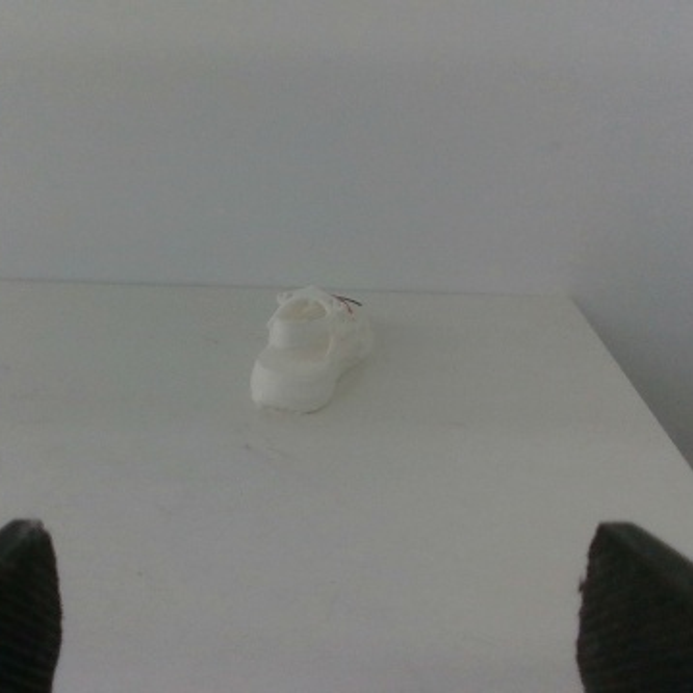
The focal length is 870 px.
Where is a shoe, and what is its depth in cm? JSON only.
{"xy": [308, 355], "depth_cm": 48.8}
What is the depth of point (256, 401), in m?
0.49
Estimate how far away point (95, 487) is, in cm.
41.9
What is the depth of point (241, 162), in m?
0.61
